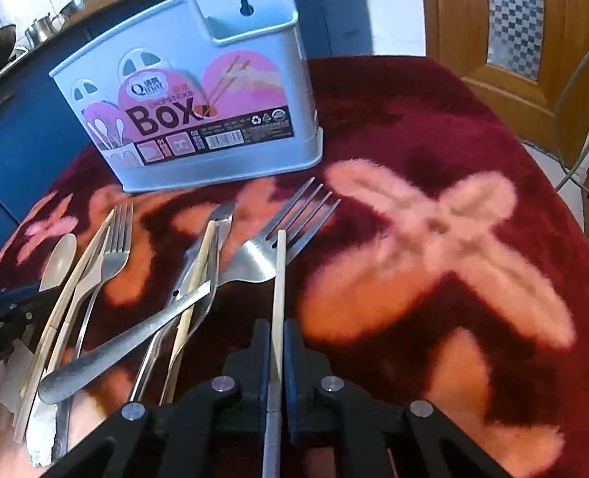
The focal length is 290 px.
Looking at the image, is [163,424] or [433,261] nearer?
[163,424]

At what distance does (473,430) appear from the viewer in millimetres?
79

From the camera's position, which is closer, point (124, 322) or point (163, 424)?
point (163, 424)

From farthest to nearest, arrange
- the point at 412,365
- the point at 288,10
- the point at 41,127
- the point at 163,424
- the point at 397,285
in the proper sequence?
the point at 41,127
the point at 288,10
the point at 397,285
the point at 412,365
the point at 163,424

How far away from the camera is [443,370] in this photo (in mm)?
97

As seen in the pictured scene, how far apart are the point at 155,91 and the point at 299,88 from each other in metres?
0.093

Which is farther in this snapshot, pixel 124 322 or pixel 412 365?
pixel 124 322

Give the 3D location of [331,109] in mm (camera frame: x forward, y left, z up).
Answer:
(265, -37, 127)

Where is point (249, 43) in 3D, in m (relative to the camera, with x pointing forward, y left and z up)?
(0.139, 0.024, 0.113)

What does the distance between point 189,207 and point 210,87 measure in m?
0.085

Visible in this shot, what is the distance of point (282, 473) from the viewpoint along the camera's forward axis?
0.271 ft

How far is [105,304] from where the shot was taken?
5.85 inches

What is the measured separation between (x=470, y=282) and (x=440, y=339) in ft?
0.114

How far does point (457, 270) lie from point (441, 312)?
2.7 centimetres

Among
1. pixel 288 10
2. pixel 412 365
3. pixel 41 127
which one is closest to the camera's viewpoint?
pixel 412 365

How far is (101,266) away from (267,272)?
12.2cm

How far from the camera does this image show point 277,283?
0.132 meters

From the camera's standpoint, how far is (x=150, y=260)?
0.166 metres

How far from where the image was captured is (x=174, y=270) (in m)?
0.158

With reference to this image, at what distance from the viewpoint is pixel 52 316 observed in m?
0.140

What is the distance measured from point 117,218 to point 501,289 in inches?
10.25

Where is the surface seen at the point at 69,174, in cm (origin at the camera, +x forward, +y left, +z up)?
(31.5, 31.3, 9.7)

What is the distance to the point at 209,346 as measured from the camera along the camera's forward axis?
123 mm
